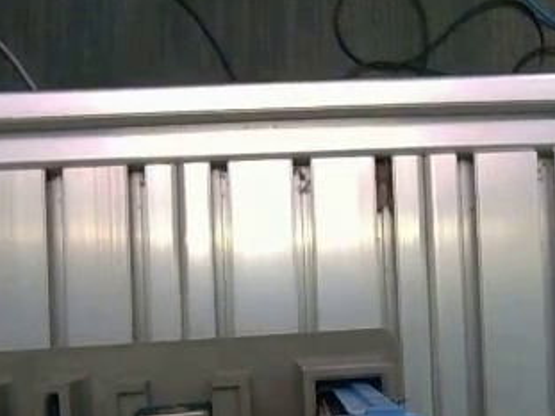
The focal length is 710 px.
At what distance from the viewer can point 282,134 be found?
13.91 inches

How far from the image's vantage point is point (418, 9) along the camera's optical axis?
4.090 feet

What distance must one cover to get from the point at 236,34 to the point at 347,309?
0.969 meters

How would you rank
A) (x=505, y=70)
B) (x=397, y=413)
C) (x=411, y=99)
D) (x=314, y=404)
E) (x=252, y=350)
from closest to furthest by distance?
(x=397, y=413), (x=314, y=404), (x=252, y=350), (x=411, y=99), (x=505, y=70)

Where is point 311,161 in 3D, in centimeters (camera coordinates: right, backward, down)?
(1.7, -35.3, -2.2)

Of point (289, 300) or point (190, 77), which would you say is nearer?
point (289, 300)

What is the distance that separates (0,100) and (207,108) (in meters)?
0.101

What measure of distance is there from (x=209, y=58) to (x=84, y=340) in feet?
3.125

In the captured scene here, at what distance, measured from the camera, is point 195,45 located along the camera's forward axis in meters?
1.241

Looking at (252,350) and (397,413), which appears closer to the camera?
(397,413)

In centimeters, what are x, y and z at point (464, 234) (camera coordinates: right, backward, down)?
(9.3, -34.9, 1.4)

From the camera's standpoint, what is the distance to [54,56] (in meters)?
1.245

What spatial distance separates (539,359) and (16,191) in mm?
268

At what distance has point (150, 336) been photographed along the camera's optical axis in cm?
33.9

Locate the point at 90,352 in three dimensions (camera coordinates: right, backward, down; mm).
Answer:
(-88, -329, 68)

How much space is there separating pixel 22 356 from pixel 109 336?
0.135ft

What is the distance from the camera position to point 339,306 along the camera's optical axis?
0.341m

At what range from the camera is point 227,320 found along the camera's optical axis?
1.122 feet

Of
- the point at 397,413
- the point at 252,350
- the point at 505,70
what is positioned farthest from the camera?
the point at 505,70

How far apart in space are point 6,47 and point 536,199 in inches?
43.55

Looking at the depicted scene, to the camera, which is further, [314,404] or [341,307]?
[341,307]

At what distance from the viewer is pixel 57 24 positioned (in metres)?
1.253

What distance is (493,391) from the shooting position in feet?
1.094
